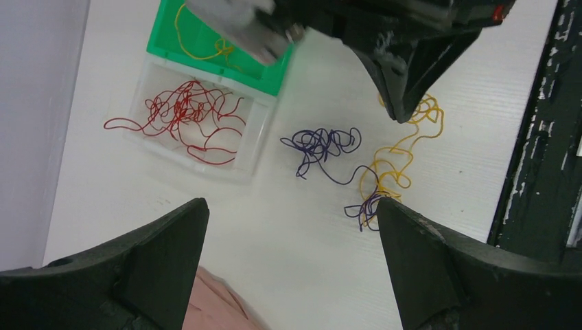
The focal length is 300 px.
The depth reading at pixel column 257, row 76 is 425 millimeters.
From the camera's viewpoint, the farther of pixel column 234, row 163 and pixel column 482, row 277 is pixel column 234, row 163.
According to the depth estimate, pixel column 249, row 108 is 430 millimeters from the camera.
